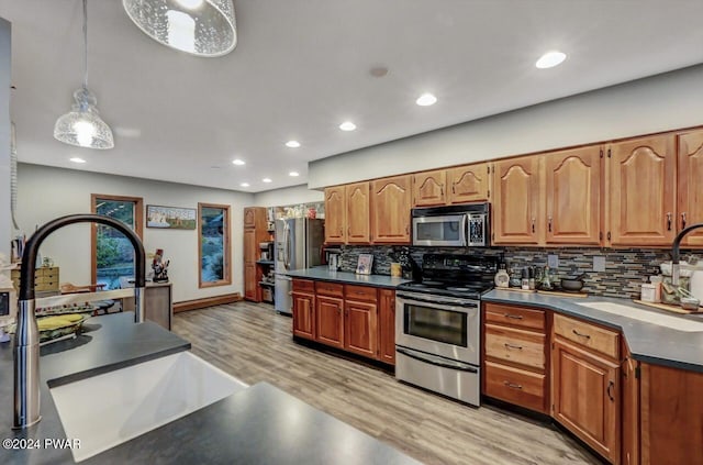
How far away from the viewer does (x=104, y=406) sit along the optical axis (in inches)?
47.3

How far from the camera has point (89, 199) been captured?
4930mm

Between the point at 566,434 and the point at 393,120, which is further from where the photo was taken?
the point at 393,120

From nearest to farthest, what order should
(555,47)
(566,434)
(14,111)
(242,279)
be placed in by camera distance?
1. (555,47)
2. (566,434)
3. (14,111)
4. (242,279)

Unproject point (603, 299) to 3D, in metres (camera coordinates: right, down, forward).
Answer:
(1.98, 0.53, 2.36)

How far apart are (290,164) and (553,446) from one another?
423cm

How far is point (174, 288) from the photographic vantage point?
19.3 feet

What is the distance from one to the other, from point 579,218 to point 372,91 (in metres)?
1.93

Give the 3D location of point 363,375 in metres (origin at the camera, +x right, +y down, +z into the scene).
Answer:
(0.12, 1.48, 3.11)

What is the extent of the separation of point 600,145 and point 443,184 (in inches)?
49.6

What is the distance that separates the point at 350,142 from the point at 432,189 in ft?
3.73

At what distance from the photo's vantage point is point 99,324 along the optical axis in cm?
168

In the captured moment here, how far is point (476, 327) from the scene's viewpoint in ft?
8.27

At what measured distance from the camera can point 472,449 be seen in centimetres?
201

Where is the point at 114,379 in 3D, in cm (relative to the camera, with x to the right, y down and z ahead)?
(-95, 59, 121)

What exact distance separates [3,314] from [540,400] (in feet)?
10.1

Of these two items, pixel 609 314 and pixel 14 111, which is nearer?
pixel 609 314

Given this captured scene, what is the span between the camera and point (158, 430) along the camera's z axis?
732 millimetres

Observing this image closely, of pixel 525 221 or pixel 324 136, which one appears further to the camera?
pixel 324 136

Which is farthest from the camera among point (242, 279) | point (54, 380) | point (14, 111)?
point (242, 279)

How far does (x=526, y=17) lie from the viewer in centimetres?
156

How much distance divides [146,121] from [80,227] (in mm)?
3201

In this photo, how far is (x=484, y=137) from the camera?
2877 mm
